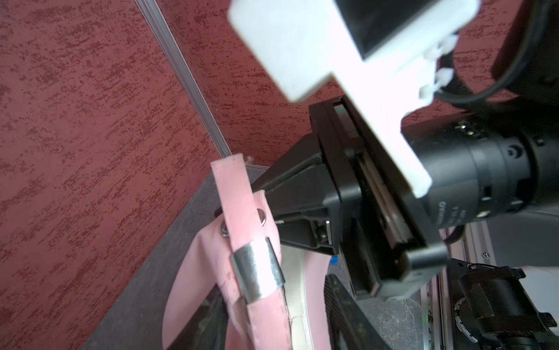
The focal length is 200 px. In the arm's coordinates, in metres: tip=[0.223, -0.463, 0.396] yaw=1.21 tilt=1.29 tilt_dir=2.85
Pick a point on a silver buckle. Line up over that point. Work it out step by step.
Silver buckle: at (257, 274)
Where the gripper would land: (277, 285)
Offset right in the image ~ -0.003 m
Offset up in the image ~ -0.002 m
Image right, in the arm's axes = (cos(yaw), sin(yaw)) = (cos(1.21), sin(1.21)) = (0.353, 0.936)
Image up, in the arm's axes = (-sin(yaw), cos(yaw)) = (-0.936, 0.353)
Move = offset right * image right + offset up * image up = -0.003 * (0.353, 0.936) + (-0.002) * (-0.936, 0.353) = (0.001, -0.004) m
New position = tip + move = (0.223, -0.463) + (0.001, -0.004) = (0.224, -0.467) m
Distance to move = sqrt(0.001**2 + (-0.004)**2) = 0.004 m
Lined up before moving (within 0.02 m)? 0.004 < 0.02, so yes
